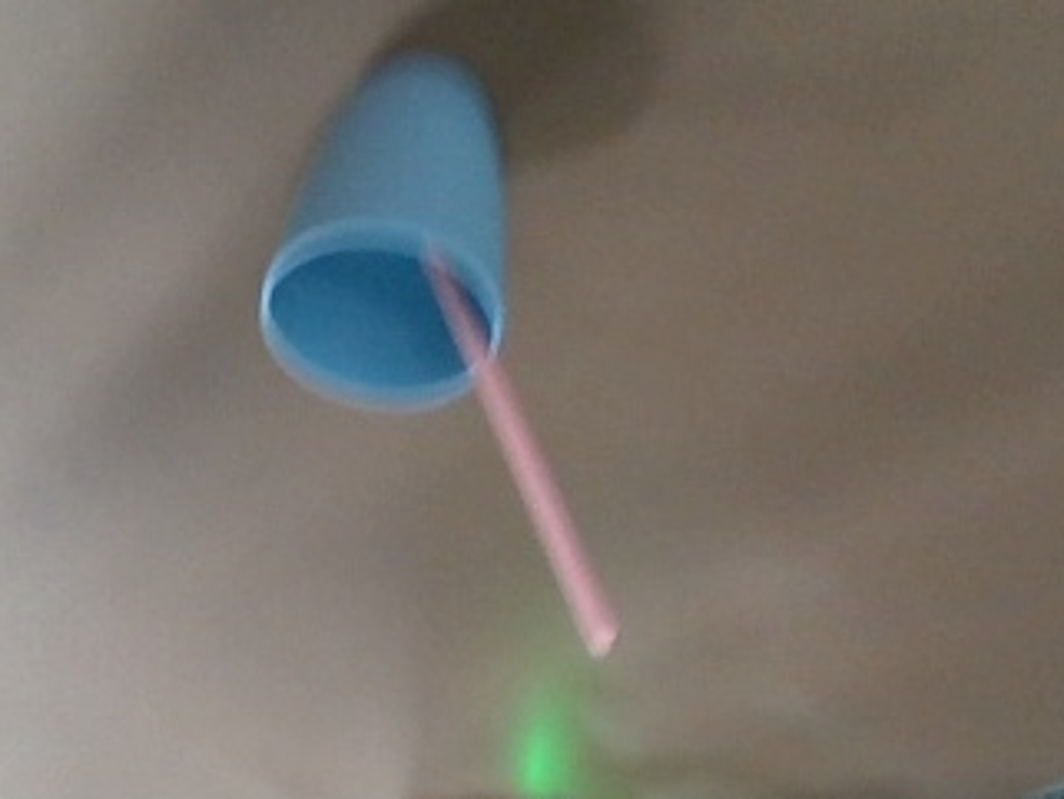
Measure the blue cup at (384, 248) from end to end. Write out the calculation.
Real span ≈ 12.1 cm
Edge pixels: (380, 405), (390, 61)
Span in pixels = √((390 − 380)² + (405 − 61)²) = 344 px
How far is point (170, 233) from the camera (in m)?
0.531
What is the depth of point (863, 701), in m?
0.822
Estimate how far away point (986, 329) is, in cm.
53.9
